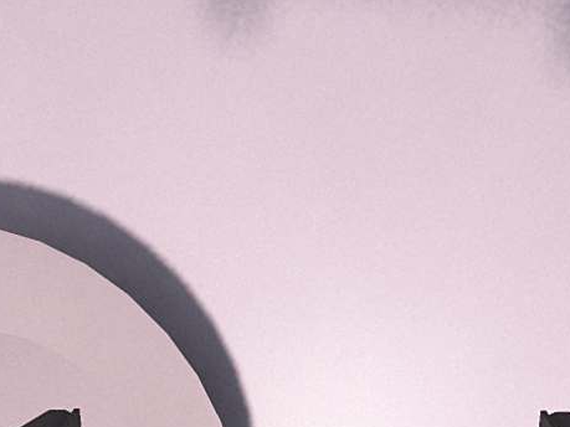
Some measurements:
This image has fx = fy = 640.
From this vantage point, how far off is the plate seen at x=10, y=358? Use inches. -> around 9.6 inches
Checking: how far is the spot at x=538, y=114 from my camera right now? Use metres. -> around 0.200 metres
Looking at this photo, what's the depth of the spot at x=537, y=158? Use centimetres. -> around 20.2 centimetres
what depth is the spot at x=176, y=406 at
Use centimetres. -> around 22.0 centimetres
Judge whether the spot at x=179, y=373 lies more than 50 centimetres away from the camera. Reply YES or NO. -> NO
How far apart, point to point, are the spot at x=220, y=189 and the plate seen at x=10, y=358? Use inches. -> around 4.2 inches
